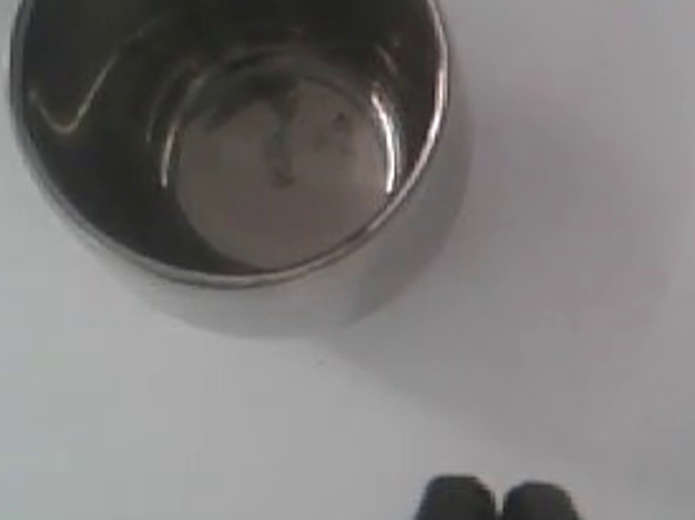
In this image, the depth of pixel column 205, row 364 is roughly 286 mm.
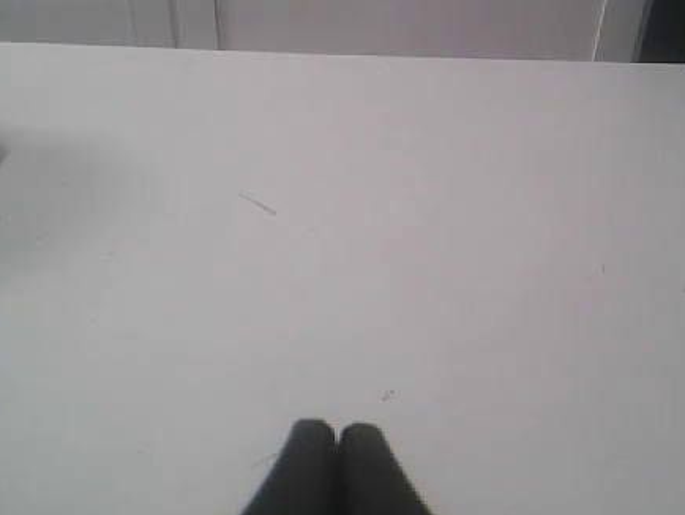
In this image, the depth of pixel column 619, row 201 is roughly 533 mm.
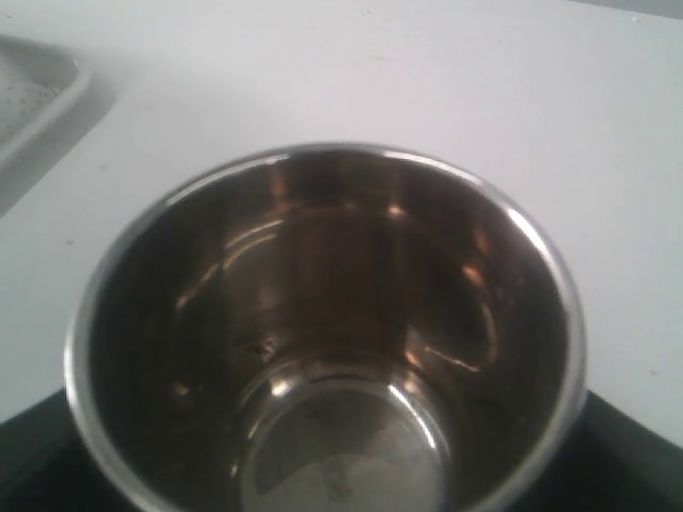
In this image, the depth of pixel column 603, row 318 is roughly 192 mm.
